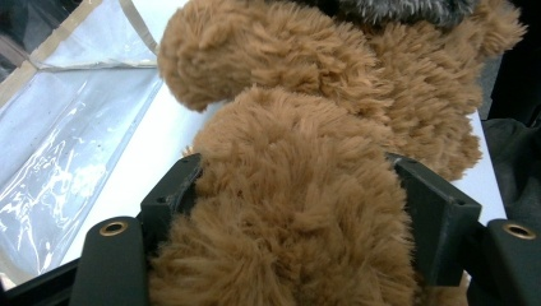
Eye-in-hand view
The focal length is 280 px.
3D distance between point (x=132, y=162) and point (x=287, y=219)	22.3 cm
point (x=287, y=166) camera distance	7.6 cm
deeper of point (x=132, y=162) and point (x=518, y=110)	point (x=518, y=110)
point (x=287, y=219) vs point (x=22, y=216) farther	point (x=22, y=216)
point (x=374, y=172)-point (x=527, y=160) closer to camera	point (x=374, y=172)
